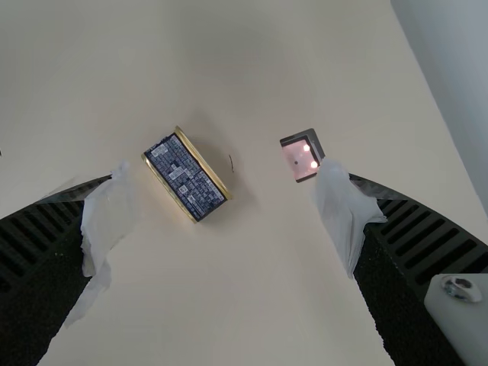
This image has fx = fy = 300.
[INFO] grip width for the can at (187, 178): 50 millimetres
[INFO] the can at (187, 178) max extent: 94 millimetres
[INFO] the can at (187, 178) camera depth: 316 millimetres
